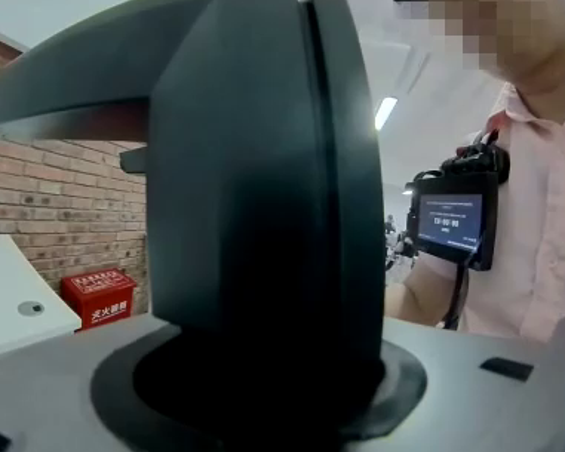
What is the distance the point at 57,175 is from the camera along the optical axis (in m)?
0.66

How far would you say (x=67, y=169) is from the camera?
695mm

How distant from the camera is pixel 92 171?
82.5 centimetres

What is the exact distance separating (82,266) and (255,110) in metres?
1.32

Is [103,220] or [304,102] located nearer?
[304,102]

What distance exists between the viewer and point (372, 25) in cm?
162.4

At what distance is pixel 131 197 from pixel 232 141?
1.36 meters

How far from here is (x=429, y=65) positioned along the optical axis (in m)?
1.92

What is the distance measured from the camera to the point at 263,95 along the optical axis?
0.07m

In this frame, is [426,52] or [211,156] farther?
[426,52]

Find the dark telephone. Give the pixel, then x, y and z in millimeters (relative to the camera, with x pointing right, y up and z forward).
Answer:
(255, 217), at (-9, 3, 74)

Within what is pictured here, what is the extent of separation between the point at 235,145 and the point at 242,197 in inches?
0.72

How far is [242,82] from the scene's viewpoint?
0.07m

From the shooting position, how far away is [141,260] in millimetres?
1326

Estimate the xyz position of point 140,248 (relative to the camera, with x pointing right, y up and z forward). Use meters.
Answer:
(-0.916, -0.170, 1.288)

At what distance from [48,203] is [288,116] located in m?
1.14

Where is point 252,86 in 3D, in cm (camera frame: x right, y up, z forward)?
(-1.0, 4.8, 6.8)

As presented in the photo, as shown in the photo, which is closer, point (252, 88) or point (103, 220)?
point (252, 88)
